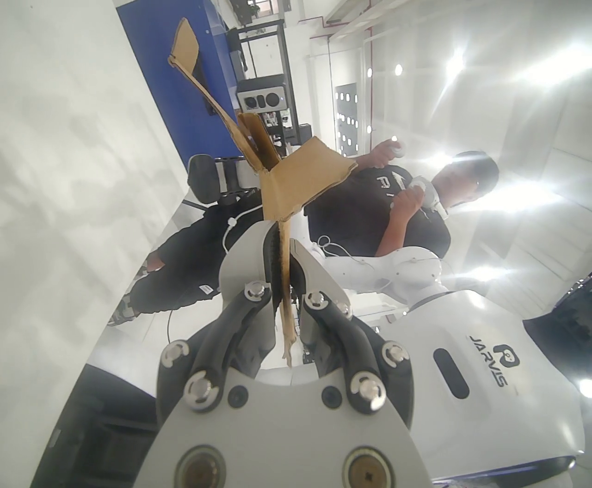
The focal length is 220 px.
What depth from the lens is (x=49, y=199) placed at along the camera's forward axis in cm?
21.6

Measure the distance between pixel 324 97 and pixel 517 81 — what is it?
4.71 m

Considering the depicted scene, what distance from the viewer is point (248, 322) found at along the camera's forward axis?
79mm

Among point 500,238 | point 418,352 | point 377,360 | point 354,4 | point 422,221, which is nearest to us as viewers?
point 377,360

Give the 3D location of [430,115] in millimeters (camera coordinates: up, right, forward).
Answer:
(2904, 3249, 4833)

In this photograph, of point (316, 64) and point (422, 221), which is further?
point (316, 64)

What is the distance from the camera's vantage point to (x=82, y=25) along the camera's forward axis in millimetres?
283

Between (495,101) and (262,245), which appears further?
(495,101)

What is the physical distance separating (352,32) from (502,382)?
8.53 metres

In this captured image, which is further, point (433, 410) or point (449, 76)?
point (449, 76)

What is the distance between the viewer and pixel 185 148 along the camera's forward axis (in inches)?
23.00

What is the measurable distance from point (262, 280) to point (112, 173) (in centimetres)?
35.1

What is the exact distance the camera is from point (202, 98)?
0.54 m

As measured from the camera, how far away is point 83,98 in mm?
279

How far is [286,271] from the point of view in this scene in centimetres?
11.9

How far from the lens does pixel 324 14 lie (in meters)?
5.67

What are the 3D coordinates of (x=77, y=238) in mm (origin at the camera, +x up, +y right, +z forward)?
(6, -242, 243)

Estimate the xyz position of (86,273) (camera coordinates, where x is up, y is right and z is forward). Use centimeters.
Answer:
(-3.5, -23.4, 24.6)

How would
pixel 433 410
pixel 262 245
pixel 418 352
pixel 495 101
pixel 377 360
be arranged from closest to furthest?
pixel 377 360 → pixel 262 245 → pixel 433 410 → pixel 418 352 → pixel 495 101

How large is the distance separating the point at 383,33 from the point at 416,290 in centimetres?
785.1

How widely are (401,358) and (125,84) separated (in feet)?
1.82

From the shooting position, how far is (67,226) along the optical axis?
23.2cm

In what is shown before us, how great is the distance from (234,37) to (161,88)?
586mm
